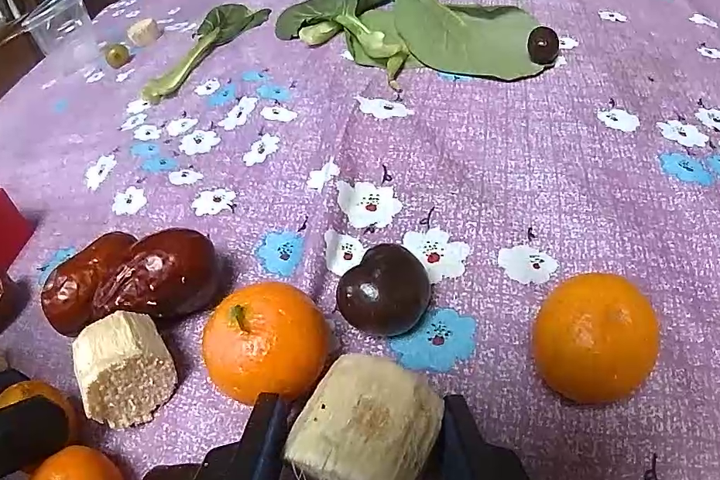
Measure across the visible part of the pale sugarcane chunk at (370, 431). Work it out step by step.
Actual size ≈ 3.0 cm
Endpoints: (308, 399), (426, 460)
Apparent size = √((426 - 308)² + (460 - 399)²) = 133 px
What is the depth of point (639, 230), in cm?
15.5
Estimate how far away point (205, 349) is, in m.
0.13
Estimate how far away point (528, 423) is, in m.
0.12
